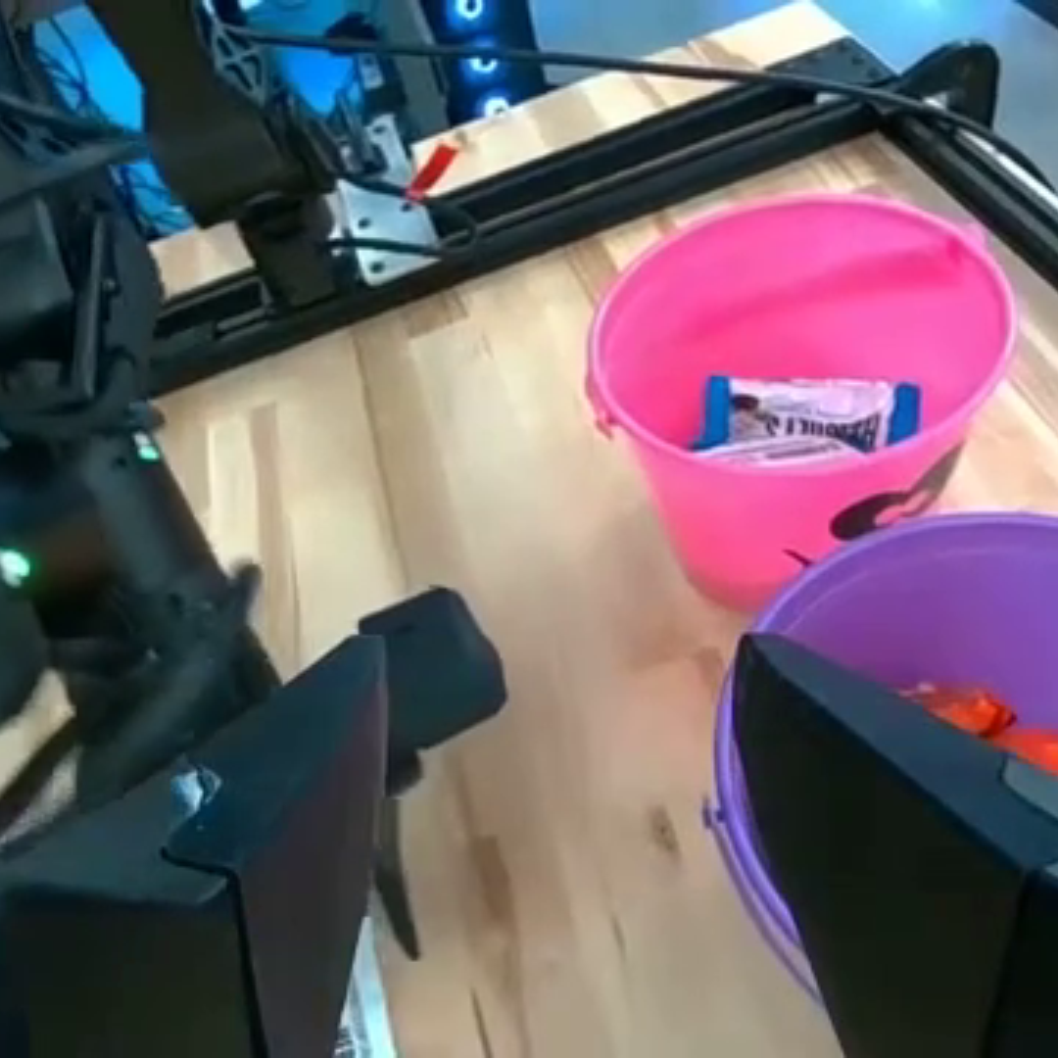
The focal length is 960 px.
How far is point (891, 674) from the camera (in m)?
0.309
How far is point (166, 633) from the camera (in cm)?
27.4
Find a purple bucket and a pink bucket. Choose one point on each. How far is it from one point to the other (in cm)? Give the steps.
Purple bucket: pixel (1033, 606), depth ≈ 28.3 cm
Pink bucket: pixel (824, 283), depth ≈ 40.0 cm
Gap across the image ≈ 12.8 cm
Depth gap = 40.0 - 28.3 = 11.7 cm
Total distance = sqrt(gap across the image^2 + depth gap^2) = sqrt(12.8^2 + 11.7^2) = 17.3 cm
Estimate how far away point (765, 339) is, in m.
0.424
